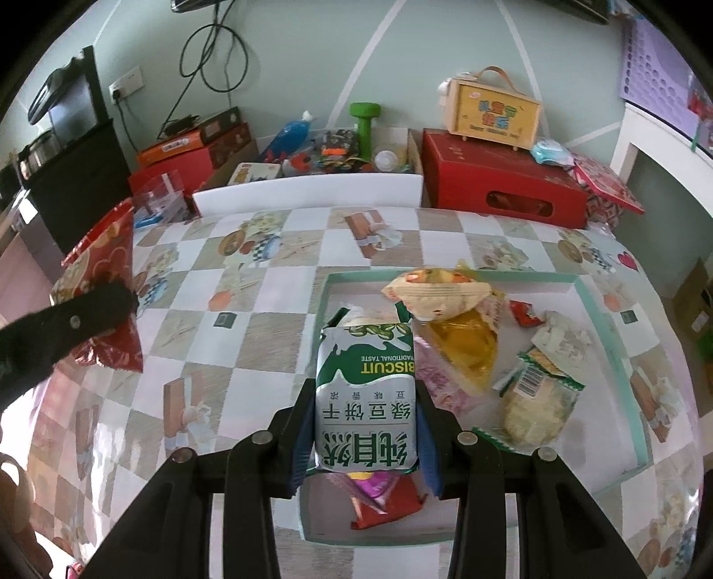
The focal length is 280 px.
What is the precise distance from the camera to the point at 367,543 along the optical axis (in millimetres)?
134

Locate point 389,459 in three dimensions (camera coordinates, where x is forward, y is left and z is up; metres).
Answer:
(0.094, -0.011, -0.055)

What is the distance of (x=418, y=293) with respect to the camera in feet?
0.616

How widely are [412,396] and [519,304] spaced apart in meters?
0.213

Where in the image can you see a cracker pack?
(539,401)

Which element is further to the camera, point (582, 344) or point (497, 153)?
point (497, 153)

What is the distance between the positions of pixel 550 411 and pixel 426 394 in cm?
11.7

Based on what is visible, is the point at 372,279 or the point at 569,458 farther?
the point at 372,279

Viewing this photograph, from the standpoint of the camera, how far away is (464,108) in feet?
1.386

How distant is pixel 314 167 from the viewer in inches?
19.89

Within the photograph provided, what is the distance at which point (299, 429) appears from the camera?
0.084m

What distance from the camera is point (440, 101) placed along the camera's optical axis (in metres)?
0.485

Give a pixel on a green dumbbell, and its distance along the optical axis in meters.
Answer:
(363, 129), 0.532 meters

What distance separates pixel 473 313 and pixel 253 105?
28.53 inches

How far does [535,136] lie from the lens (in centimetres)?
42.5

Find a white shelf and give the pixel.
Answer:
(645, 133)

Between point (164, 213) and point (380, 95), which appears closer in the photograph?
point (164, 213)

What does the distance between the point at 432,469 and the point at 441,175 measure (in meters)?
0.454

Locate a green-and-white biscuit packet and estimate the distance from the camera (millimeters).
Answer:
[367,392], 104 millimeters

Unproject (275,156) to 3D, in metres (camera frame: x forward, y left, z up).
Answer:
(0.534, 0.197, 0.363)

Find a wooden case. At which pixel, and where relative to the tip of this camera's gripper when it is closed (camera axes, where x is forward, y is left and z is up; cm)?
(490, 111), offset (28.4, -27.2, 46.5)

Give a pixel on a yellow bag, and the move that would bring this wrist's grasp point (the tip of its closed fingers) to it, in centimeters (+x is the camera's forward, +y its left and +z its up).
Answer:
(463,351), offset (6.6, -7.6, 0.9)

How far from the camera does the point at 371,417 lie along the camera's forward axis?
0.329 feet
